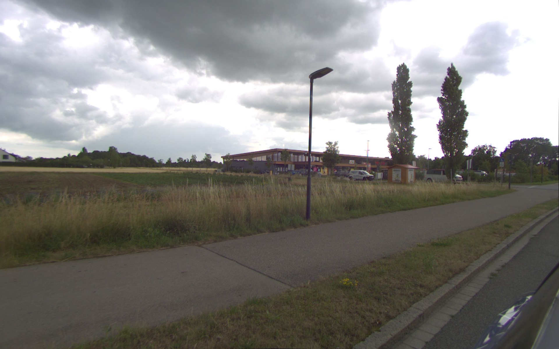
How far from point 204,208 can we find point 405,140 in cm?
4262

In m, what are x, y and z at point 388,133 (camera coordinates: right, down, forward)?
(17.42, -5.53, 44.60)

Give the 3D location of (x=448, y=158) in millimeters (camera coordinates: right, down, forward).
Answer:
(22663, -1657, 37912)

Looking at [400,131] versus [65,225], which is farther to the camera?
[400,131]

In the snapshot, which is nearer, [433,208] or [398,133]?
[433,208]

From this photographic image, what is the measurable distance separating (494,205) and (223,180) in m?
31.5

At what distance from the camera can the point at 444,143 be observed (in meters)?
38.1

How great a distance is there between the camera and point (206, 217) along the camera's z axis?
680 cm

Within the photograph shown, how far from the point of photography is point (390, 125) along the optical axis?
44142mm

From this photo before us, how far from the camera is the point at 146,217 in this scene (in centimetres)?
629

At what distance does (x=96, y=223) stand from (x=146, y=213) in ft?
3.24

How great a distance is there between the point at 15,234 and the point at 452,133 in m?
43.0

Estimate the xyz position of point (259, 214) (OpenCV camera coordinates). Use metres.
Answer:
(-0.44, 1.11, 7.74)

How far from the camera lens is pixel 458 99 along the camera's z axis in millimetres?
36826

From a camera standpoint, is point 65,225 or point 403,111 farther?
point 403,111

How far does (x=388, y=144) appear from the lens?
146 ft

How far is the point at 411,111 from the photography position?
1682 inches

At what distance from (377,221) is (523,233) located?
10.8 ft

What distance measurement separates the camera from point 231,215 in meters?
7.37

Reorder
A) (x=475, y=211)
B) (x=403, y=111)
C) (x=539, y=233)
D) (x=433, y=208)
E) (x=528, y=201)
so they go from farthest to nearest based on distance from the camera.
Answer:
(x=403, y=111) > (x=528, y=201) > (x=433, y=208) > (x=475, y=211) > (x=539, y=233)

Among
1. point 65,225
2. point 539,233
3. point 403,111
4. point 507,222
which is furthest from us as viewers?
point 403,111

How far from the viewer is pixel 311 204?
30.9 ft

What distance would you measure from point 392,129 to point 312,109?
40.7m
